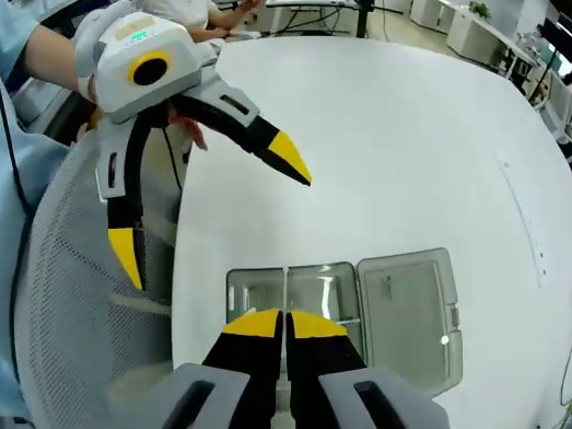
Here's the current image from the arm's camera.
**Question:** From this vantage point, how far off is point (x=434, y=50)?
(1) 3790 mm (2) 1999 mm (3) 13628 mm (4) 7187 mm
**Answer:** 2

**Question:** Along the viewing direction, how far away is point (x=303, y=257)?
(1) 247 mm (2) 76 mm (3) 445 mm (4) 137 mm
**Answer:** 1

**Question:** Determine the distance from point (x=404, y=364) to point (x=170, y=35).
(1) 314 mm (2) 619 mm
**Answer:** 1

